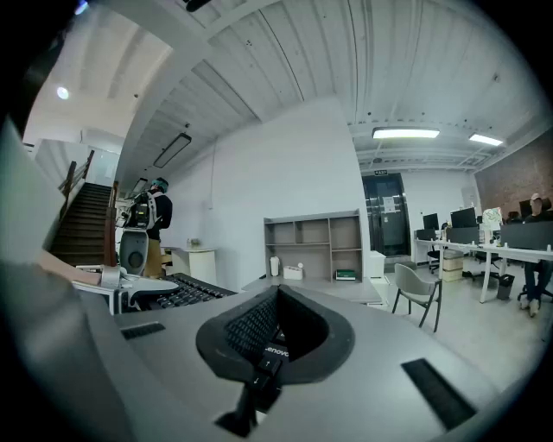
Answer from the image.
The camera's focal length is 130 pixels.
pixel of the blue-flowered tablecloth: no blue-flowered tablecloth in view
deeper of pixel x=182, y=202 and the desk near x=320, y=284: pixel x=182, y=202
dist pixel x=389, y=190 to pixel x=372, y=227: 1.1 m
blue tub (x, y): can't see any blue tub
